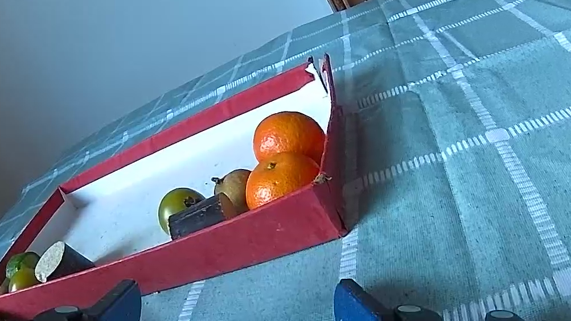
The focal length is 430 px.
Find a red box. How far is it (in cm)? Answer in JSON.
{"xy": [101, 215], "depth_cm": 40.1}
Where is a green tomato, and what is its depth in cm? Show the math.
Location: (177, 200)
Opposite edges: (159, 221), (191, 189)
Apparent size = √((191 - 159)² + (221 - 189)²) = 45 px
Real size ≈ 2.9 cm
Distance = focal length × real size / apparent size = 430 × 2.9 / 45 = 27.7 cm
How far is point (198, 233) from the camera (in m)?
0.211
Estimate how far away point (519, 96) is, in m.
0.213
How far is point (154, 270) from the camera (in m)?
0.234
